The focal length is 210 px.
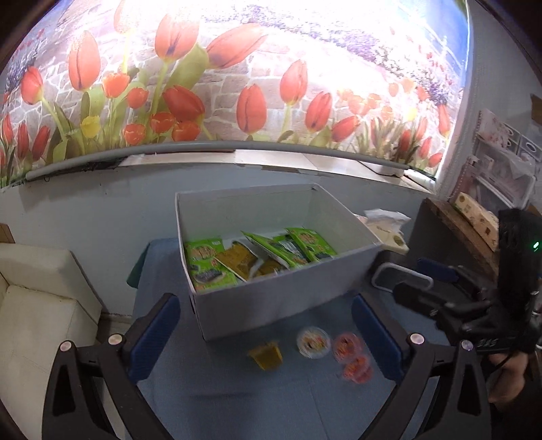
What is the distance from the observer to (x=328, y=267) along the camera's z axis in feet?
0.841

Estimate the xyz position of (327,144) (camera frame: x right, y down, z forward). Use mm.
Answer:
(141, -209, 443)

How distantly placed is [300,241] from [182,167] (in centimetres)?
29.7

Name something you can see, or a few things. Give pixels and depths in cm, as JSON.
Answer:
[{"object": "tulip mural", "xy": [237, 84], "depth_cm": 30.8}, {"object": "white box", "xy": [281, 257], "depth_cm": 34.8}, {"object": "counter", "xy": [237, 399], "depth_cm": 19.7}]

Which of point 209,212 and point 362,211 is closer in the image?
point 209,212

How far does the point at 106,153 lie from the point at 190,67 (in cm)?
22.9

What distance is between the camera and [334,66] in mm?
312

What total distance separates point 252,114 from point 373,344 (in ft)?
1.326

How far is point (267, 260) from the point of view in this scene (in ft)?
1.214

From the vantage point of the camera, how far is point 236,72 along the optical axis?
0.955 feet

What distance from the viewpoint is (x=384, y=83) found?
1.139 ft

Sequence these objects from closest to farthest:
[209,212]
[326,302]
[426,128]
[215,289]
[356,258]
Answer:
[215,289] → [356,258] → [326,302] → [209,212] → [426,128]

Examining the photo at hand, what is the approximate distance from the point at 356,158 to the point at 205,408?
594mm

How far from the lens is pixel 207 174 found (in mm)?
436

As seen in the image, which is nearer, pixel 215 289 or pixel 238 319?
pixel 215 289

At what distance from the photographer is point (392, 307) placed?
343 millimetres

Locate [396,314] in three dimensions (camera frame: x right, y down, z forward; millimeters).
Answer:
(251, 157, 329)

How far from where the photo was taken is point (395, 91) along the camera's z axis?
36.6 cm
